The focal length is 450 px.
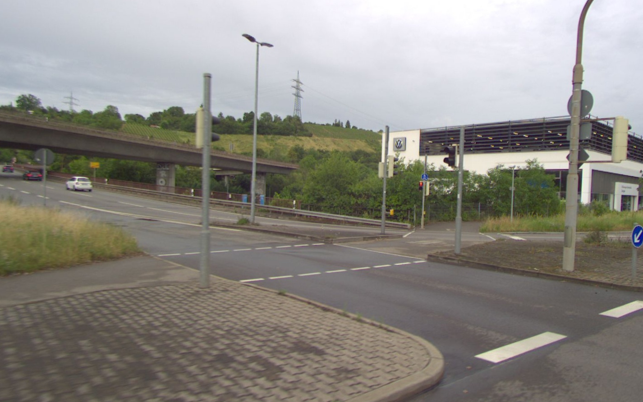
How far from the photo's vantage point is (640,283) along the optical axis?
7851 mm

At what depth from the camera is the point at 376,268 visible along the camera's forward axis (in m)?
9.90

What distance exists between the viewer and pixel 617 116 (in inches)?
346

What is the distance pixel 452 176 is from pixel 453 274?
1037 inches

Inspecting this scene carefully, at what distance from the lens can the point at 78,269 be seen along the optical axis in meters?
8.58

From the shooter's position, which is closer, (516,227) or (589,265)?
(589,265)

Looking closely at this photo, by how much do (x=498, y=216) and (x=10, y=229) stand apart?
32.0m

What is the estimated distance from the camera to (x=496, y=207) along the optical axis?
3459 centimetres

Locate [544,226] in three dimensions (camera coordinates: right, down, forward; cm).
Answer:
(1416, 154, 2784)

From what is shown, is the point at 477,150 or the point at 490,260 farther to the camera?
the point at 477,150

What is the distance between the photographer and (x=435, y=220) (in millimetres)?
32240

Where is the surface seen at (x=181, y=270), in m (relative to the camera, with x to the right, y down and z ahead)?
(-2.71, 1.29, 8.81)

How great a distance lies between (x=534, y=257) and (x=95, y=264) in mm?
10212

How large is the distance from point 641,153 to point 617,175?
15.7m

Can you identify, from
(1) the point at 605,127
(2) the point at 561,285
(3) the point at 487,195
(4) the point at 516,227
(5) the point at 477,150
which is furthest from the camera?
(5) the point at 477,150

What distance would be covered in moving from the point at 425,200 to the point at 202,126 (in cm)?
2539

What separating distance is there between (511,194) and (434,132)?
4398 cm

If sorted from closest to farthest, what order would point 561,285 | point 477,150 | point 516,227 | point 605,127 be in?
point 561,285, point 516,227, point 605,127, point 477,150

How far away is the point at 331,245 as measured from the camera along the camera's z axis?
1381 cm

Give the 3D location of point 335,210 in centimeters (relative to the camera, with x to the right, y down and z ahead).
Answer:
(106, 66, 3233)

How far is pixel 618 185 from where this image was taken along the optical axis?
64.7m

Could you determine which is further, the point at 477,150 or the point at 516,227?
the point at 477,150

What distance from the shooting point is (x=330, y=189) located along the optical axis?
32.4m
